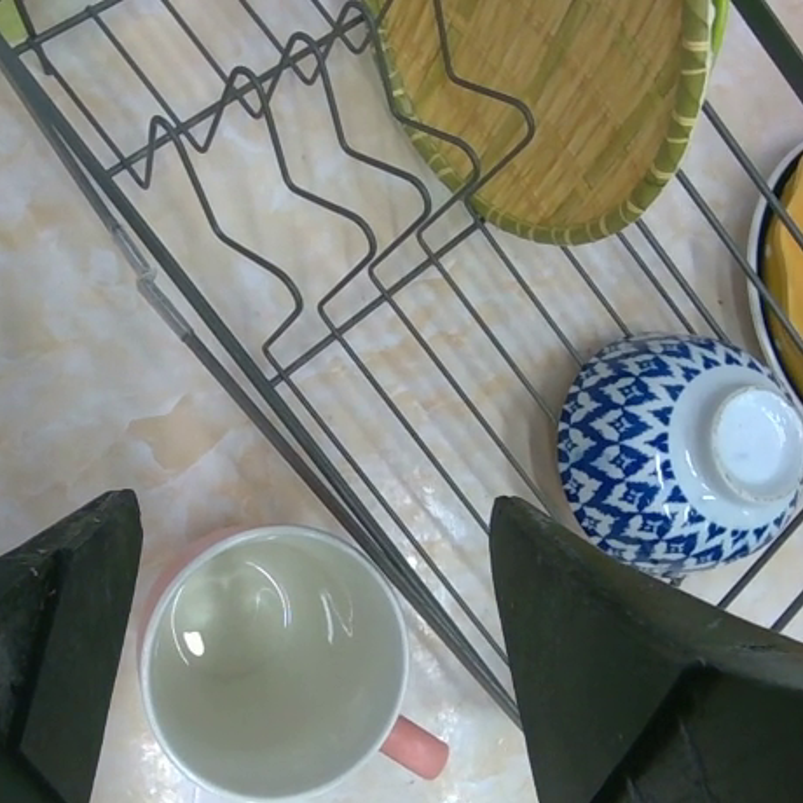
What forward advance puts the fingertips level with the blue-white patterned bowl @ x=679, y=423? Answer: 11.7cm
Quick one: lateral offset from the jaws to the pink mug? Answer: left 1.5cm
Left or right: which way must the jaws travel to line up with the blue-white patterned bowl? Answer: right
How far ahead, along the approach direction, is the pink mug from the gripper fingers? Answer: 4.4cm
